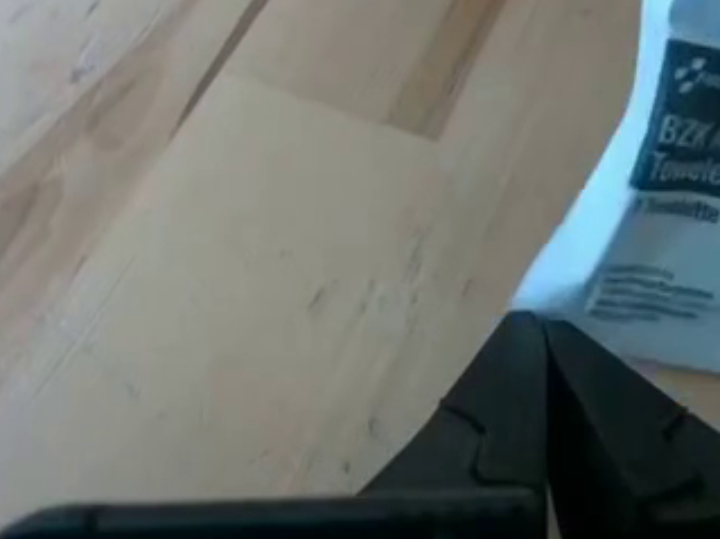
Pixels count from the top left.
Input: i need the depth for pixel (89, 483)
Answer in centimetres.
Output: 11.0
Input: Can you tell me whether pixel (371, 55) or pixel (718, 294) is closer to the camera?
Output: pixel (718, 294)
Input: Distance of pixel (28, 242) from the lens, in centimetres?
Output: 12.7
